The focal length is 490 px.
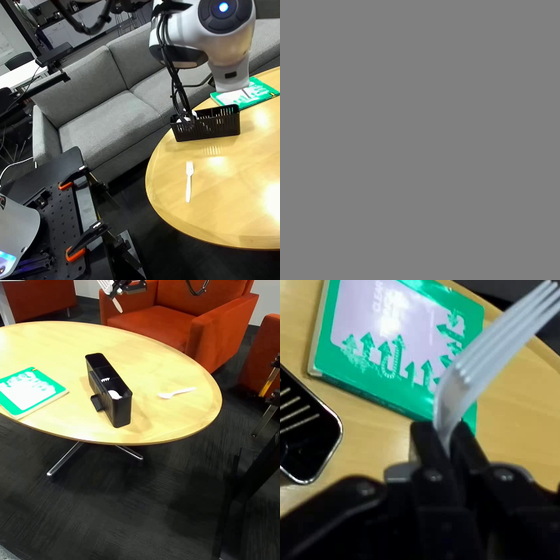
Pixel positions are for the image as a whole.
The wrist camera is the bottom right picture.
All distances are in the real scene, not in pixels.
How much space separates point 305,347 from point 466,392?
0.347m

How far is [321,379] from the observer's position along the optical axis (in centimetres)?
47.7

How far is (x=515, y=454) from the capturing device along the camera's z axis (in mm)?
654

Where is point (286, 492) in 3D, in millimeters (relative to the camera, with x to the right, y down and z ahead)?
(-120, 65, 429)

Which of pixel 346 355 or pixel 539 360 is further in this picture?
pixel 539 360

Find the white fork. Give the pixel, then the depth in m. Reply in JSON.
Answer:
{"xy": [484, 354], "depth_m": 0.166}

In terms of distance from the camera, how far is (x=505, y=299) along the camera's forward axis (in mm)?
1345

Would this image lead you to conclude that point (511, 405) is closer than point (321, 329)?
No

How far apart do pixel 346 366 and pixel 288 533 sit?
39.7 centimetres

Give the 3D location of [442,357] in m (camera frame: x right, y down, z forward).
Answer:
(0.026, -0.074, 0.589)

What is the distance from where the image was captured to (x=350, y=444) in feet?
1.595

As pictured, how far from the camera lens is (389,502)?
0.124 metres

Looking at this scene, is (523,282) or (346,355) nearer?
(346,355)

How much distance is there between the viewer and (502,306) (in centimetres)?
138.4

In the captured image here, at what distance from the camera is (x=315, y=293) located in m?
0.502

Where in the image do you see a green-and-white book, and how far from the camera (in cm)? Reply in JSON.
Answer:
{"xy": [385, 328], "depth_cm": 53.8}

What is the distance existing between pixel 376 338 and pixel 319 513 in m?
0.431

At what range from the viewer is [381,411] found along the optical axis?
0.522 meters

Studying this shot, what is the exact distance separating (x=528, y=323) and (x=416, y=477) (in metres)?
0.073
